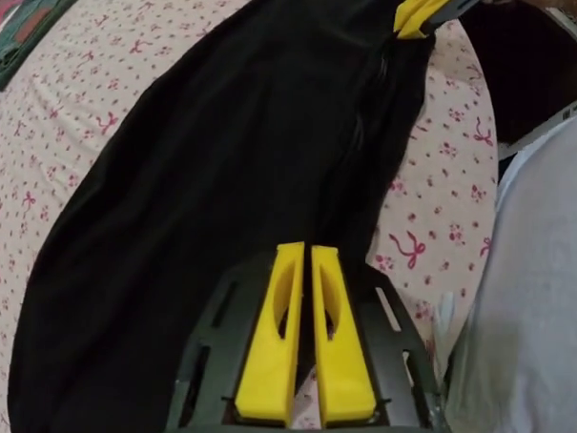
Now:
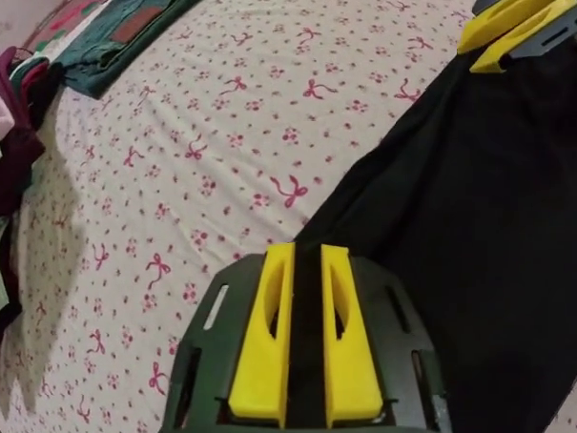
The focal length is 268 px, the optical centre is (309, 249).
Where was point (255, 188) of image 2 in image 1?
[86, 127]
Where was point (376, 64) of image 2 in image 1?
[189, 16]
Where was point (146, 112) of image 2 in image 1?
[31, 93]
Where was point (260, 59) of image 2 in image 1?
[108, 34]
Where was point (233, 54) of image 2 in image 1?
[92, 35]
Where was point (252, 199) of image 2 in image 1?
[83, 135]
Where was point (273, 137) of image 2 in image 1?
[103, 88]
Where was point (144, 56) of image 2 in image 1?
[36, 50]
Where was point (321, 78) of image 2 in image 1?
[145, 37]
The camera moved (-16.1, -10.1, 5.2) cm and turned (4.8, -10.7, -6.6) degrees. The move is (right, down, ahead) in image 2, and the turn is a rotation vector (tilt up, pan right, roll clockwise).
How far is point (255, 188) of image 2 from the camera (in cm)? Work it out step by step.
Same point in image 1: (86, 127)
Lens distortion: too large to triangulate
Depth ≈ 26.0 cm
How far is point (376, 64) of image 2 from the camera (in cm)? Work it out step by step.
Same point in image 1: (189, 16)
Lens distortion: too large to triangulate
Depth ≈ 27.7 cm
